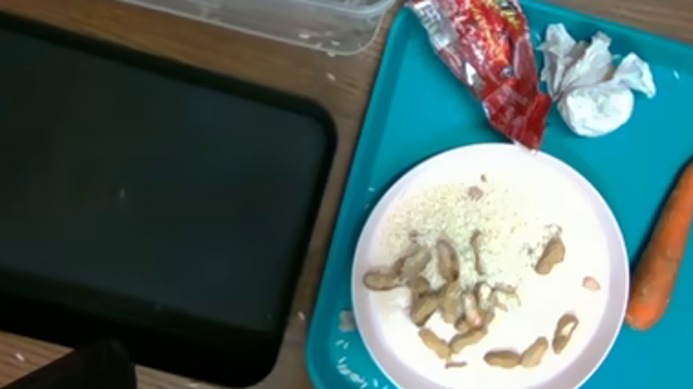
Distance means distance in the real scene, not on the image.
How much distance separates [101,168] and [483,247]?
260 millimetres

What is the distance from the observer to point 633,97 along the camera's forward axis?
1.294ft

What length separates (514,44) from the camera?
1.226 feet

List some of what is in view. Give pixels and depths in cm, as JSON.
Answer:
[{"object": "food scraps", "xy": [454, 296], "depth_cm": 39.2}, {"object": "red wrapper", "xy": [485, 48], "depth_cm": 37.3}, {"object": "tissue", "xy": [597, 86], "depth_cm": 36.8}, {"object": "black tray", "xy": [88, 179], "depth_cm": 41.8}, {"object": "carrot", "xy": [659, 243], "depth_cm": 38.2}, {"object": "plate", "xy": [600, 280], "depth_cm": 39.3}]

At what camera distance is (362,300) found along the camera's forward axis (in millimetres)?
399

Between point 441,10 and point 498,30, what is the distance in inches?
1.55

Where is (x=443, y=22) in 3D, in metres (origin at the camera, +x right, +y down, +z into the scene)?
(0.063, -0.111, 0.373)

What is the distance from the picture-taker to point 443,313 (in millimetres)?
397

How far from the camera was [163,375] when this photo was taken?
428 millimetres

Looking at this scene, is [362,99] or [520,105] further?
[362,99]

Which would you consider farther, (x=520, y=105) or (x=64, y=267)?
(x=64, y=267)

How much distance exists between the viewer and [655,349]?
0.41 metres

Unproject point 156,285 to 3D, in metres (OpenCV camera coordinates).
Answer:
(-0.126, 0.061, 0.421)

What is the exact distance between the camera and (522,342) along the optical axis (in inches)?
15.85

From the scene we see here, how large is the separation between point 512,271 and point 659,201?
4.67 inches

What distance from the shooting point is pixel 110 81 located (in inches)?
16.24

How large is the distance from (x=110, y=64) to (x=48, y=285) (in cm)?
15.3
